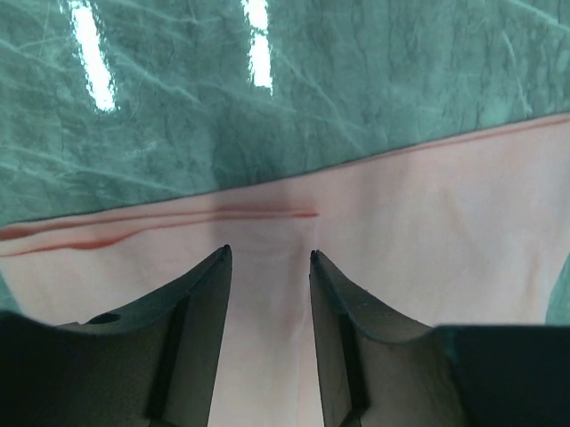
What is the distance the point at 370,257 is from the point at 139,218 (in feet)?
0.411

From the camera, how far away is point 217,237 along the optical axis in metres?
0.177

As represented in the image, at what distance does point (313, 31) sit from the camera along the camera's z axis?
0.478ft

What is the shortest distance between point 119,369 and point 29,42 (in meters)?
0.138

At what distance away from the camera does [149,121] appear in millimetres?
149

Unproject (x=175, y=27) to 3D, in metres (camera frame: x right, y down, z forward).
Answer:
(-0.043, -0.074, 0.136)

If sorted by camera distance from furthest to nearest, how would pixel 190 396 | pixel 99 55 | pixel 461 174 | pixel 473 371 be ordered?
pixel 461 174, pixel 99 55, pixel 190 396, pixel 473 371

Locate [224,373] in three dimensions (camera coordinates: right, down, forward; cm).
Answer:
(-3.7, 9.8, 21.6)

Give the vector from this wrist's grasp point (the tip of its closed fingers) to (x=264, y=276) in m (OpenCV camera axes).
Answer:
(-0.004, 0.016, 0.042)

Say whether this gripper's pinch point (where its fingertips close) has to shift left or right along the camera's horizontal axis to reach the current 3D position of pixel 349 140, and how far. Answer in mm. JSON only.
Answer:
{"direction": "right", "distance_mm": 38}

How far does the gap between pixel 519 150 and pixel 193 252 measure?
0.183m

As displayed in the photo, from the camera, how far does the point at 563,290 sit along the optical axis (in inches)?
9.59

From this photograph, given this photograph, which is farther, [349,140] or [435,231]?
[435,231]

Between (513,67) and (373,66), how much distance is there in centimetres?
7.3

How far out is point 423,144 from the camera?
6.94 inches

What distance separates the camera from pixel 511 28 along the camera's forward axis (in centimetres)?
16.0

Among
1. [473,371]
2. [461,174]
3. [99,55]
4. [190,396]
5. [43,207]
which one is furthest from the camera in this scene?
[461,174]

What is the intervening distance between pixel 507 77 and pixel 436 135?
4.3cm

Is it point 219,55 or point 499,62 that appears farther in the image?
point 499,62

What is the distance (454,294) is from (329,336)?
170 millimetres

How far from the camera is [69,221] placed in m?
0.160

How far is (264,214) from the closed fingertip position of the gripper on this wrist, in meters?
0.033

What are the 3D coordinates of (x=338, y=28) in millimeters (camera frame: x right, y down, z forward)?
(23, -79, 147)

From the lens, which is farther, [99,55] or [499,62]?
[499,62]

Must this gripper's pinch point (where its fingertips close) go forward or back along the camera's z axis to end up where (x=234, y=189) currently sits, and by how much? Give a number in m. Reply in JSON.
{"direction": "forward", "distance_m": 0.019}

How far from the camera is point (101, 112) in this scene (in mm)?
144

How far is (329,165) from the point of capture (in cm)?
17.2
